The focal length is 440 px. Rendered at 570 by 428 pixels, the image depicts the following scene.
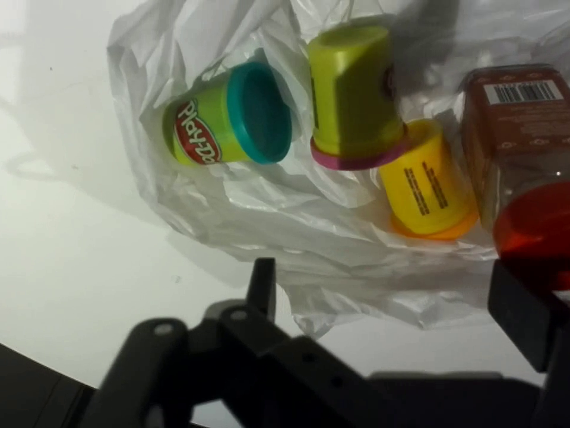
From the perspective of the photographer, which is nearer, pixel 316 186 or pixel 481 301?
pixel 481 301

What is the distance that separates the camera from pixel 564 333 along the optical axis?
101 mm

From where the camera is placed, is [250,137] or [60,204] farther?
[60,204]

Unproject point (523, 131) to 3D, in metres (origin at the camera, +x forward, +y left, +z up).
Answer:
(0.172, -0.096, 0.033)

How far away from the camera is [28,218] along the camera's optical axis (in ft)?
1.183

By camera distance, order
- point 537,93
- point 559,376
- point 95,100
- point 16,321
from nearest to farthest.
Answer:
1. point 559,376
2. point 537,93
3. point 95,100
4. point 16,321

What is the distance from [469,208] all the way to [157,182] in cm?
16.4

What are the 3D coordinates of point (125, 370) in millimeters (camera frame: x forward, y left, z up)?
(96, 35, -34)

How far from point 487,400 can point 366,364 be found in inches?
16.08

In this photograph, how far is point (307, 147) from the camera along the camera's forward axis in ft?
0.803

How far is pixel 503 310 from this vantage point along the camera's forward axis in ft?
0.489

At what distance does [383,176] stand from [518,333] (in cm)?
11.2

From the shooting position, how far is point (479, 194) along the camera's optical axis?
7.37 inches

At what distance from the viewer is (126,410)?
0.278 feet

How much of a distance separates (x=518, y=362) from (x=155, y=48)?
0.439 m

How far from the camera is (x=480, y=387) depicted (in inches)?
3.59

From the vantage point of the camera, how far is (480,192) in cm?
18.7
